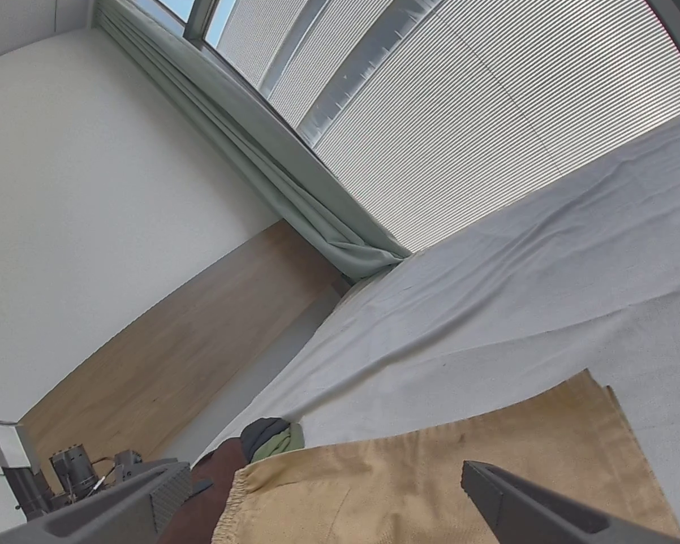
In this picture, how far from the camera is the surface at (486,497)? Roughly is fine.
Approximately 7 centimetres.
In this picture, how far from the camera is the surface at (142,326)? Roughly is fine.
Approximately 88 centimetres.
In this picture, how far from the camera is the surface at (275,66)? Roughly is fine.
Approximately 119 centimetres.
